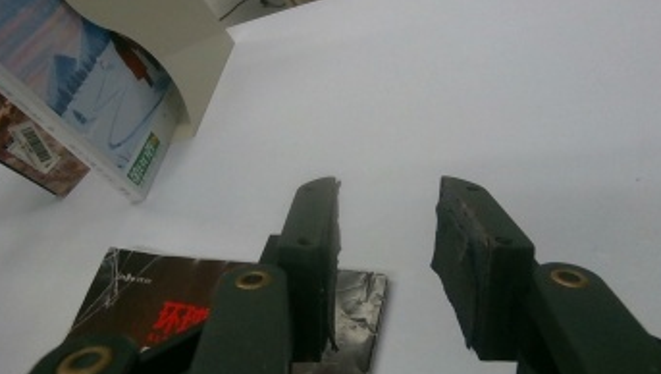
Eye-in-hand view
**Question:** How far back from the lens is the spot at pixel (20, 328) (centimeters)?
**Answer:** About 31.8 cm.

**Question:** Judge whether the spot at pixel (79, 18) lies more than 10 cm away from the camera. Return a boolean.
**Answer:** true

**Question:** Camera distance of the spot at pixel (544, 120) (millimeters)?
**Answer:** Close to 227 mm.

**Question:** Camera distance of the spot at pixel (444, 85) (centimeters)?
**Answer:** It's about 27.5 cm away.

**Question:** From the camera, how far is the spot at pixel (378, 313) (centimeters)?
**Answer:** I'd say 20.2 cm.

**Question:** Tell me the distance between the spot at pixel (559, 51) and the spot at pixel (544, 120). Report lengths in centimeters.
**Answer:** They're about 5.8 cm apart.

